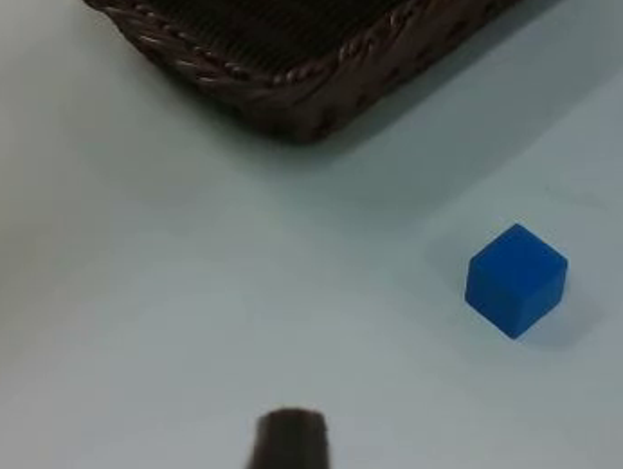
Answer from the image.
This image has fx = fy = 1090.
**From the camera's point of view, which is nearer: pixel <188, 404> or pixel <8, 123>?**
pixel <188, 404>

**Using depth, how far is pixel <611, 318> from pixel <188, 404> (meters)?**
0.186

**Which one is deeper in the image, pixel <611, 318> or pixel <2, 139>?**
pixel <2, 139>

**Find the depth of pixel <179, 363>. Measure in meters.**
0.472

